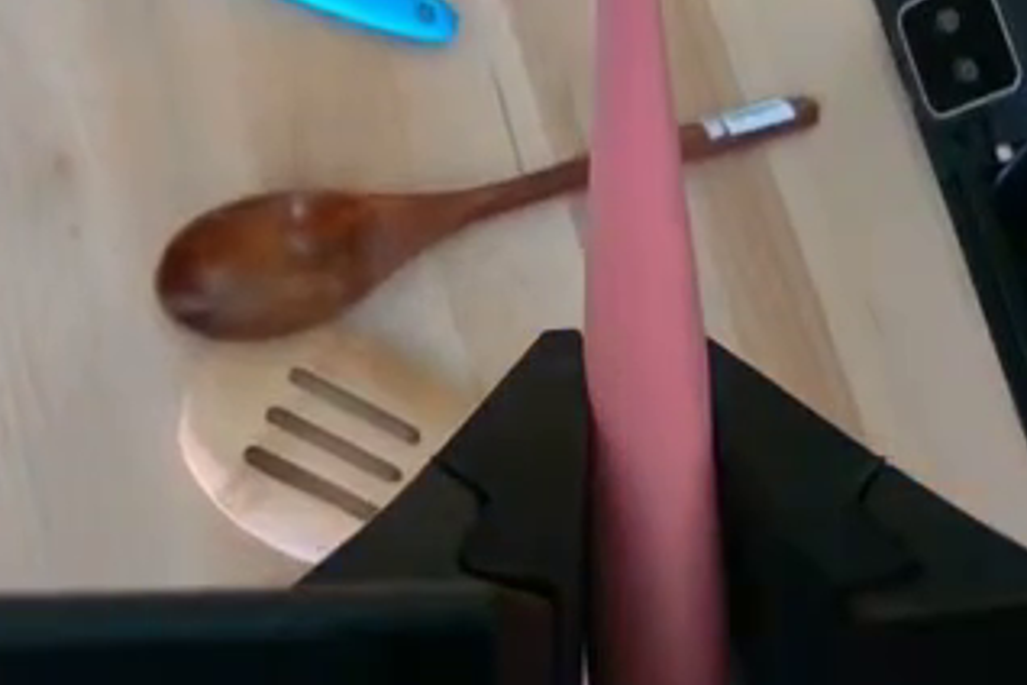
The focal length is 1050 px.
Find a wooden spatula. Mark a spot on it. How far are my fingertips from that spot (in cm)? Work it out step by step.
Where the fingertips would meet: pixel (629, 376), depth ≈ 11.0 cm
Wooden spatula: pixel (318, 415), depth ≈ 29.4 cm
Forward = object depth − fingertip depth = 29.4 − 11.0 = 18.4 cm
Right of the fingertips ≈ -7.0 cm
Down from the fingertips ≈ 4.3 cm
Distance = √(forward² + right² + down²) = √(18.4² + (-7.0)² + 4.3²) = 20.2 cm
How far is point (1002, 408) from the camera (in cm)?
36.7
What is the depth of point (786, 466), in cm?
7.5
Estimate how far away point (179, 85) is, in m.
0.306
